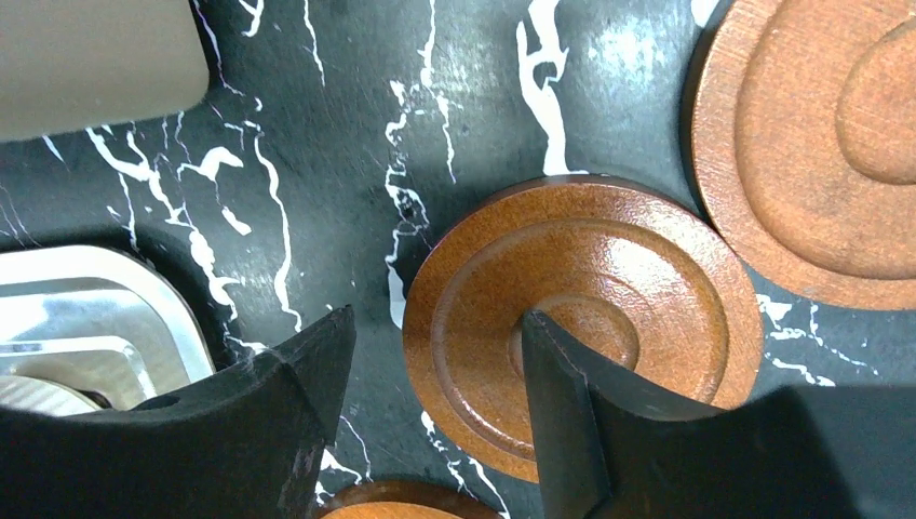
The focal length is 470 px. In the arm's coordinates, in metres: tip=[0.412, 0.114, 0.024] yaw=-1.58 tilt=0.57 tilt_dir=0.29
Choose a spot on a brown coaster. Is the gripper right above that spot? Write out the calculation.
Brown coaster: at (574, 248)
Where the gripper would land: (434, 319)
Offset right in the picture: about 0.042 m
Offset up in the picture: about 0.025 m
Picture right, in the arm's axes = (cos(yaw), sin(yaw)) = (cos(-1.58), sin(-1.58)) = (-0.009, -1.000)
Picture up, in the arm's axes = (-sin(yaw), cos(yaw)) = (1.000, -0.009)
Move = offset right * picture right + offset up * picture up = 0.042 * (-0.009, -1.000) + 0.025 * (1.000, -0.009) = (0.025, -0.042) m
Goal = tip + move = (0.412, 0.114) + (0.025, -0.042) = (0.437, 0.072) m
Length of the move = sqrt(0.025^2 + (-0.042)^2) = 0.049 m
Lined up (within 0.02 m)? 0.049 >= 0.02, so no
